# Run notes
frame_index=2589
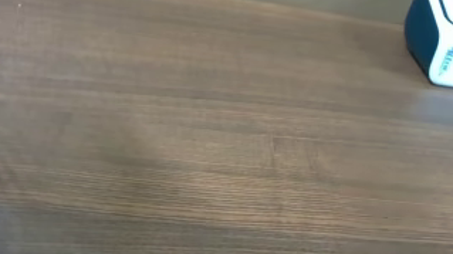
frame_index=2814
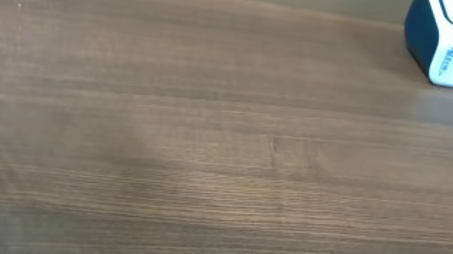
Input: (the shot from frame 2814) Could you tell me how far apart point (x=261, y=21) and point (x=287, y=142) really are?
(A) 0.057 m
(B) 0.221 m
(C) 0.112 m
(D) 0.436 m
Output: (B)
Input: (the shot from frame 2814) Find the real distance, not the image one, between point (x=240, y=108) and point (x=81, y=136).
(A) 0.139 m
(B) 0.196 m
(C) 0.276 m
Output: (A)
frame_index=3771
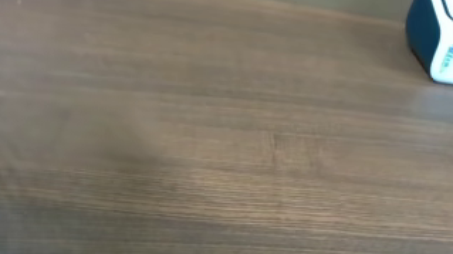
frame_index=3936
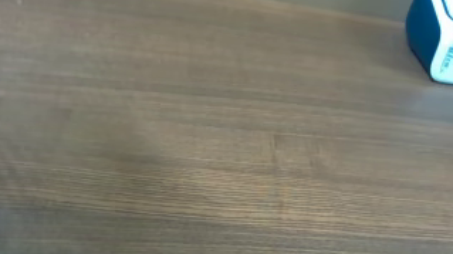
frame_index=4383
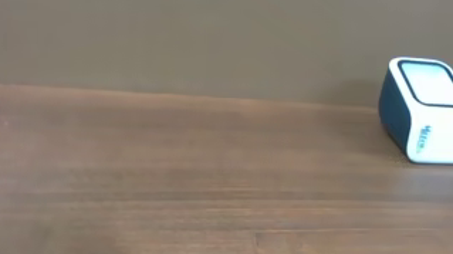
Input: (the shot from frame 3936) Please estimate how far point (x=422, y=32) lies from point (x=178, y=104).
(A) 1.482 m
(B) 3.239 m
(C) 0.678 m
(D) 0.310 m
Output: (D)
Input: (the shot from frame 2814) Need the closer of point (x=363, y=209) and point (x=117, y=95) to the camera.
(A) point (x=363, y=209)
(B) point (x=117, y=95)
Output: (A)
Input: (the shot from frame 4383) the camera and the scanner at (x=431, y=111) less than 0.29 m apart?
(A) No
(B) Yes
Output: (A)
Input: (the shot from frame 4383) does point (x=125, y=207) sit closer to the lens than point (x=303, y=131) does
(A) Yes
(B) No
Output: (A)
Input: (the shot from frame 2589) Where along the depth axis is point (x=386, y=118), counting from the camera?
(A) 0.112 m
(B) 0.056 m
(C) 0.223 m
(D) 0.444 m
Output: (D)
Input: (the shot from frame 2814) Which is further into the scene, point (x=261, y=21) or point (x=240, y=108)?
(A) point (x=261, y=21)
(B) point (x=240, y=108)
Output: (A)
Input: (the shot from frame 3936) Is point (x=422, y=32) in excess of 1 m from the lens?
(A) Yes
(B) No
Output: (B)
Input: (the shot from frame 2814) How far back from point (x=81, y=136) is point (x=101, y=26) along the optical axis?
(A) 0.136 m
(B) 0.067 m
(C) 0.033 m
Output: (A)
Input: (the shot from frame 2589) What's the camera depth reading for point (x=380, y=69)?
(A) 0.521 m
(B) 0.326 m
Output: (A)
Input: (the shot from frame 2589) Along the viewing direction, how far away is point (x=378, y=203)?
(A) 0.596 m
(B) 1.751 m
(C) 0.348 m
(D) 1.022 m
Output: (C)
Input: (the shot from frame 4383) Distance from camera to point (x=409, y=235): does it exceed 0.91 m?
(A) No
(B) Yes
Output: (A)
